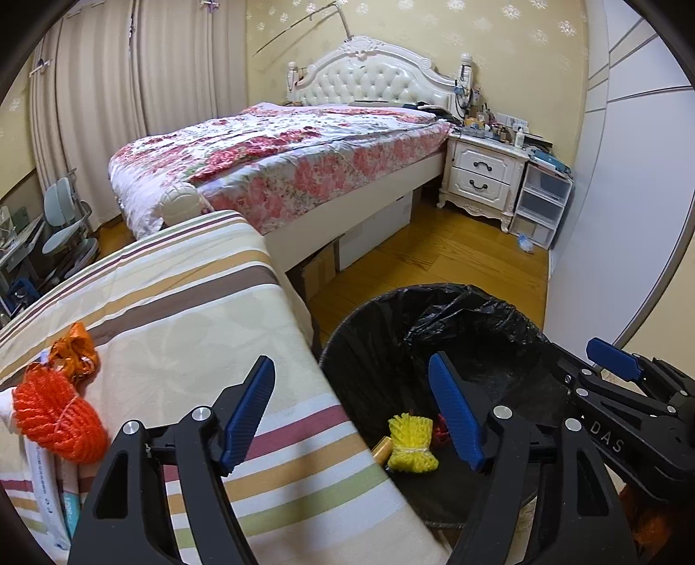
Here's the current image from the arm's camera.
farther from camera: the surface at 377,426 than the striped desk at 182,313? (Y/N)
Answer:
Y
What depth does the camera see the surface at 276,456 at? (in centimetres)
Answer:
Around 12 centimetres.
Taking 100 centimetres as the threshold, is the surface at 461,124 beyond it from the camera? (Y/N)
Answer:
Y
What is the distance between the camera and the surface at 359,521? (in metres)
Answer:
Depth: 0.09 metres.
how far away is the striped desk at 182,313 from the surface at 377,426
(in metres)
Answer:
It comes to 0.25 metres.
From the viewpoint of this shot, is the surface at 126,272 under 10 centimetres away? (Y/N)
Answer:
N
